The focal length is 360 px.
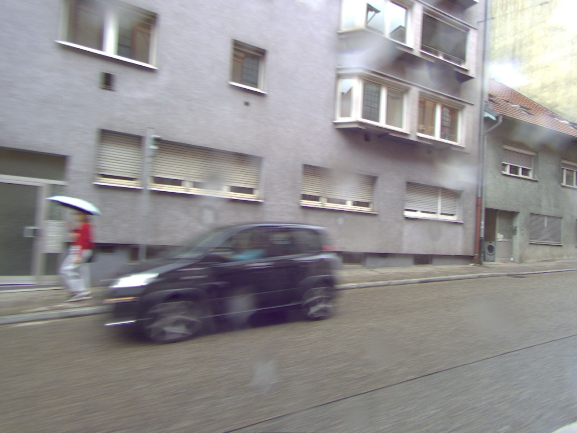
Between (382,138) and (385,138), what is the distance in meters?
0.11

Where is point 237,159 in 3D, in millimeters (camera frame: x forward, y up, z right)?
(9639, 1488, -1392)

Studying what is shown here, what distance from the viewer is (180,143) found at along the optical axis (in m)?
8.90

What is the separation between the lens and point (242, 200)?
9.43 m

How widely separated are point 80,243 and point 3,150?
8.69 ft

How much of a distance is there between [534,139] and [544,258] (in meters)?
5.03

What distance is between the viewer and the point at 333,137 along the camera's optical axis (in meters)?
10.9

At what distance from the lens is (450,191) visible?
13793 millimetres

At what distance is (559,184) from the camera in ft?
54.9

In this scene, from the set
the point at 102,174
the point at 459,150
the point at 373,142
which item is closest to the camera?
the point at 102,174

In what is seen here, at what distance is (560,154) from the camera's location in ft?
55.2

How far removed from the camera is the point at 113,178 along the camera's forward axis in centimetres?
813

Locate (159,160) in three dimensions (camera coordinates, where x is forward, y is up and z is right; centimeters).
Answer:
(865, 131, -316)

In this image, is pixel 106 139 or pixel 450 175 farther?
pixel 450 175

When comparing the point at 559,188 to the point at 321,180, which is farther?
the point at 559,188

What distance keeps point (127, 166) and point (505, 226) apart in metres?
15.1

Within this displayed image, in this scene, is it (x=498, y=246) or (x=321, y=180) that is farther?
(x=498, y=246)

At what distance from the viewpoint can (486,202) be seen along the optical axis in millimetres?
14336

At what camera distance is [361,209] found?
37.9 ft

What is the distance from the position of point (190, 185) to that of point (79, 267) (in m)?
3.35

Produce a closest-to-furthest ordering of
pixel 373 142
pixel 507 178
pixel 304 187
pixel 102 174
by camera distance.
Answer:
pixel 102 174 → pixel 304 187 → pixel 373 142 → pixel 507 178

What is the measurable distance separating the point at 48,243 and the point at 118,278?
1.57m

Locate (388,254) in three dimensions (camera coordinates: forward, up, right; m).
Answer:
(12.19, -1.24, 3.44)
